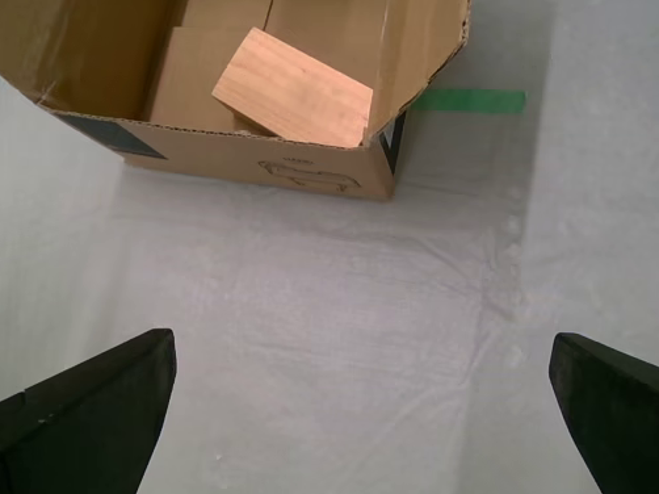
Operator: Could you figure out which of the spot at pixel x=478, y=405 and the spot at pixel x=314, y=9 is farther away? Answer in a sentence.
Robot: The spot at pixel x=314, y=9 is further away.
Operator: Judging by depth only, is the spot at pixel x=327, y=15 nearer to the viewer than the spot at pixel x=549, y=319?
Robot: No
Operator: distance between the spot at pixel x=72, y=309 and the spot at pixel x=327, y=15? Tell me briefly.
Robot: Looks like 31.9 centimetres.
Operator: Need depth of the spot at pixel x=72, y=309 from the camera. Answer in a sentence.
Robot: The camera is 41.2 centimetres from the spot at pixel x=72, y=309.
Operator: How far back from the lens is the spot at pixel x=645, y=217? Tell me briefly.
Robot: Estimated at 33.4 centimetres.
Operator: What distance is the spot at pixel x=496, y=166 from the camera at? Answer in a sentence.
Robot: Its depth is about 36.1 centimetres.
